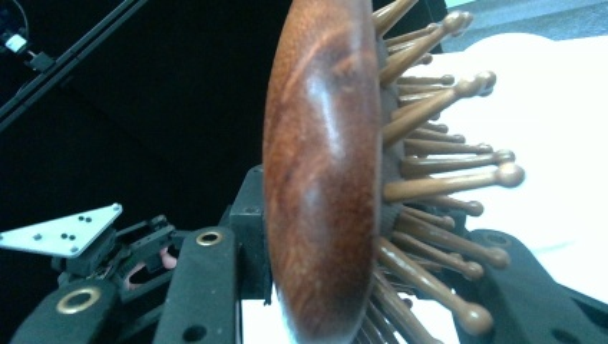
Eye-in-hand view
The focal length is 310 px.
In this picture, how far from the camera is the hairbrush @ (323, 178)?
about 0.053 meters
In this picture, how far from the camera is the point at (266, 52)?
about 1.231 meters
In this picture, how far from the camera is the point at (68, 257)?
about 0.277 meters
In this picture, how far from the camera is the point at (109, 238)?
about 0.313 meters
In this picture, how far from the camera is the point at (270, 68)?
about 1.261 meters
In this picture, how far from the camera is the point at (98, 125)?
about 0.985 meters
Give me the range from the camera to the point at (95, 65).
about 0.920 meters
